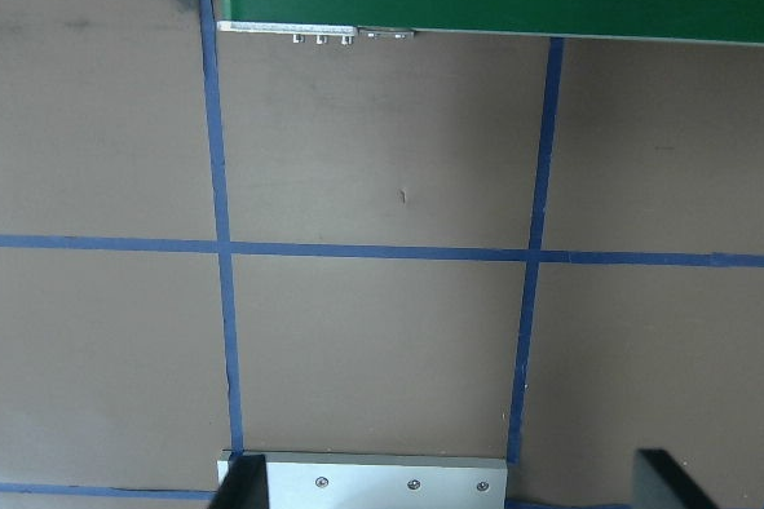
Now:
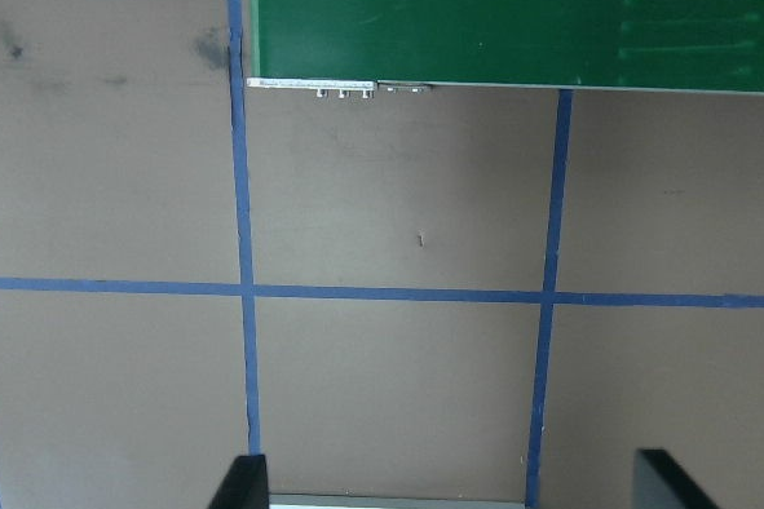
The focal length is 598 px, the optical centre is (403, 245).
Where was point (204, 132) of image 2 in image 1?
[175, 80]
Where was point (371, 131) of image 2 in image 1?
[352, 80]
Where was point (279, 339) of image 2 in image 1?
[258, 297]
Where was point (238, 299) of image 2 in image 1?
[214, 256]
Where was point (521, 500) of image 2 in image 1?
[503, 456]
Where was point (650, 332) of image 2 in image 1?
[636, 291]
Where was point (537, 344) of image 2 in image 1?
[521, 302]
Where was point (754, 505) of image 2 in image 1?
[731, 460]
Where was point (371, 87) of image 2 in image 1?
[351, 32]
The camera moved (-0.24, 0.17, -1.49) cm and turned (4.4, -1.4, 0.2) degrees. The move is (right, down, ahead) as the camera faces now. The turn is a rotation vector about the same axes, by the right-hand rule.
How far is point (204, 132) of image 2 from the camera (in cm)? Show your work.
In image 1: (175, 80)
Lens distortion: small
Corrected for the turn = (175, 80) rotated by (-4.4, 1.4, -0.2) degrees = (195, 130)
Shift in x = 195 - 204 = -9 px, too small to triangulate
Depth by eye ≈ 45.0 cm
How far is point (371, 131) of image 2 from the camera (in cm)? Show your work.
In image 1: (352, 80)
Lens distortion: small
Corrected for the turn = (352, 80) rotated by (-4.4, 1.4, -0.2) degrees = (367, 129)
Shift in x = 367 - 371 = -4 px, too small to triangulate
Depth by eye ≈ 44.6 cm
